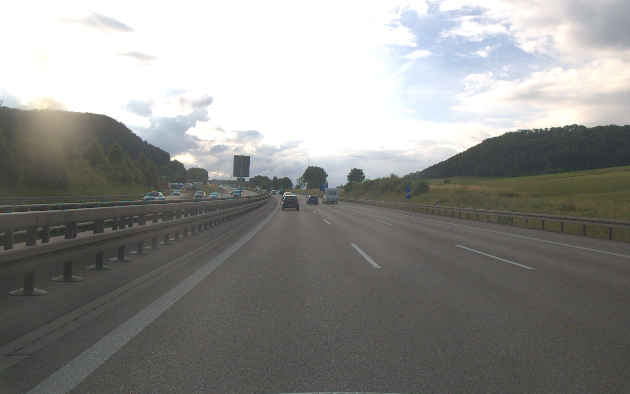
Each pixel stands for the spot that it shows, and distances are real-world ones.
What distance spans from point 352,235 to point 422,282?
10.9 meters

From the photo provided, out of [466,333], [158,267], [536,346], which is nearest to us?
[536,346]

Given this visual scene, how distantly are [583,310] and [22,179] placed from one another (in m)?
55.4

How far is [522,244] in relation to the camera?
1747 centimetres

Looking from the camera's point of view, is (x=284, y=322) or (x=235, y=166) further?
(x=235, y=166)

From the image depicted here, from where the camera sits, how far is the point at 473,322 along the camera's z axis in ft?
21.2

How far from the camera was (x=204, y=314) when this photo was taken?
268 inches

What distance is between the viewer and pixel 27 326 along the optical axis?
5.99 metres

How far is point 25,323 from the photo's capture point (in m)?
6.12

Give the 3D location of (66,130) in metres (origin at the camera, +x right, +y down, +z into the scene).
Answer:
(-36.17, -9.19, 78.57)

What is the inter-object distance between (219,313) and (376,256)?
7.27 meters

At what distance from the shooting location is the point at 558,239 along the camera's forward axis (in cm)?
1956

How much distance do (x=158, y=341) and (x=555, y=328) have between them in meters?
4.54

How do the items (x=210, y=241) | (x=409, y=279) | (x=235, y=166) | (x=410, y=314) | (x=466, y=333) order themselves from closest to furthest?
(x=466, y=333) < (x=410, y=314) < (x=409, y=279) < (x=210, y=241) < (x=235, y=166)

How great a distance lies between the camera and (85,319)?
649 centimetres

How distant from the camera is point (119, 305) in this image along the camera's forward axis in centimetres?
731

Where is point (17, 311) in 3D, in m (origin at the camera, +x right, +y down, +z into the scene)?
(-3.66, 1.34, 6.66)

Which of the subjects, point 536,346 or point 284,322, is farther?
point 284,322

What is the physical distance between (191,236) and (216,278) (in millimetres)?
8947

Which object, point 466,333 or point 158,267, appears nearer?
point 466,333

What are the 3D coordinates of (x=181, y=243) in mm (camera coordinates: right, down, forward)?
(-3879, 1294, 15684)

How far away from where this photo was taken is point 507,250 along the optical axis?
1562cm

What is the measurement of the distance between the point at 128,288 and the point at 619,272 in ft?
32.0
